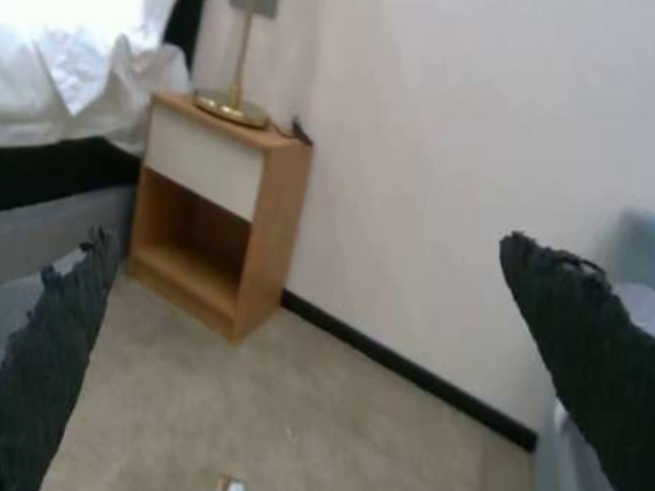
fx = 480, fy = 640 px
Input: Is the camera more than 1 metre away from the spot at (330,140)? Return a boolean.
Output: true
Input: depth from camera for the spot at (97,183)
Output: 1.3 metres
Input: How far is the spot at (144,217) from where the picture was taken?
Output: 1.4 metres
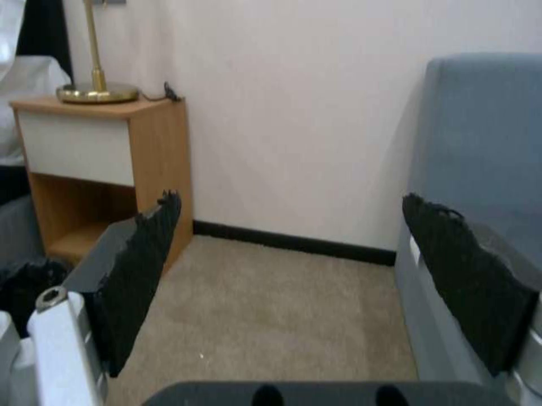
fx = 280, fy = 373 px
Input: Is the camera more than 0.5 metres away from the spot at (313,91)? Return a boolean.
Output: true
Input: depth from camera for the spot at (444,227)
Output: 0.1 metres
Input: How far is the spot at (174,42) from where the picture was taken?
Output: 1.0 metres
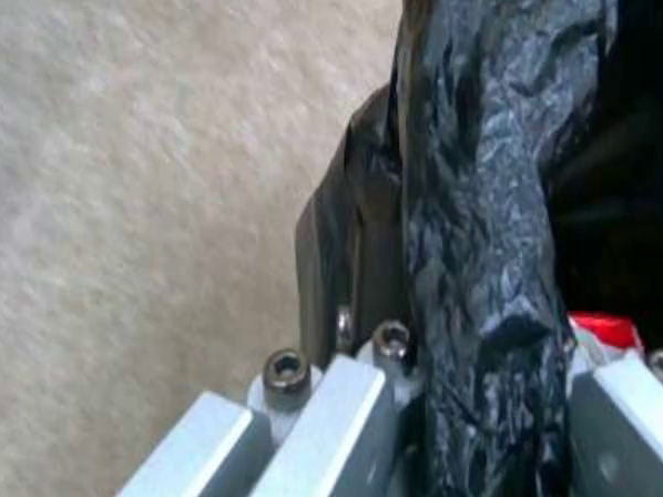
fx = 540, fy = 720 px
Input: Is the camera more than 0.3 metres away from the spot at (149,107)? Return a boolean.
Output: true
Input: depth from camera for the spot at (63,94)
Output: 0.5 metres
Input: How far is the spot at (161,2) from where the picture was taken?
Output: 0.5 metres
